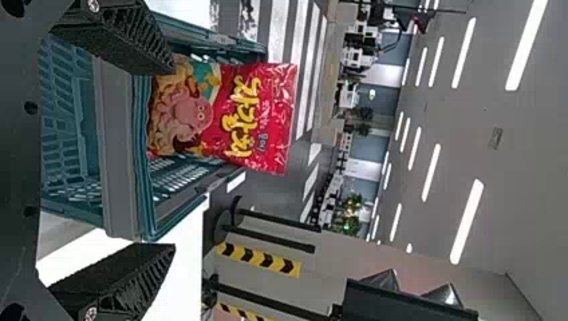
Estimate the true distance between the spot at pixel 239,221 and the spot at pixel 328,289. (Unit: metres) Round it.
I get 1.12m.
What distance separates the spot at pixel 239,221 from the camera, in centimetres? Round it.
Around 304cm.
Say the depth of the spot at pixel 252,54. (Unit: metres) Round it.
It's about 0.47m away.
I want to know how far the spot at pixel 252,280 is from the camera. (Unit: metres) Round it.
Close to 2.68m.
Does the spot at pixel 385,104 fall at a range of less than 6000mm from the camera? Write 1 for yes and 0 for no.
0
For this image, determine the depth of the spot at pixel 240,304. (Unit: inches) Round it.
It's 108in away.
